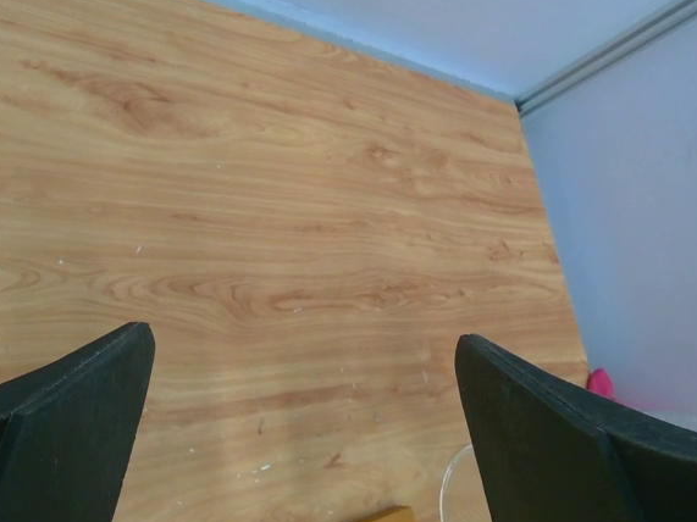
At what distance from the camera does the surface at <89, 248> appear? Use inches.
Estimated at 16.3 inches.
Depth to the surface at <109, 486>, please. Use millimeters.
It's roughly 113 millimeters from the lens.
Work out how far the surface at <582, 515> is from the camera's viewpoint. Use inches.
3.2 inches from the camera.
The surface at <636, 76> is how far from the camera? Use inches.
Roughly 33.8 inches.
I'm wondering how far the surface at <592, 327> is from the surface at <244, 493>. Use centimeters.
About 68.3 centimeters apart.
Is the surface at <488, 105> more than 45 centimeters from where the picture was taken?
Yes.
